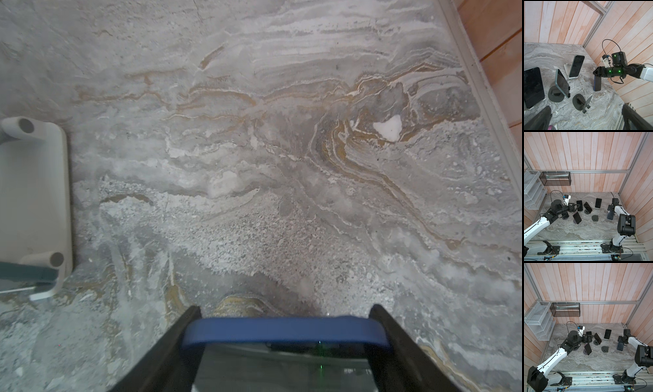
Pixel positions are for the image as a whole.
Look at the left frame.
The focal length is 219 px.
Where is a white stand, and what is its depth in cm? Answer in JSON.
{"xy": [29, 203], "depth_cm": 15.5}
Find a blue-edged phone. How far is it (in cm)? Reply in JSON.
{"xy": [286, 331], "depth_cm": 7.0}
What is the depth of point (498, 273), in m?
0.158
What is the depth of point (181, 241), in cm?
16.2
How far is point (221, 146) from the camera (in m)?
0.167
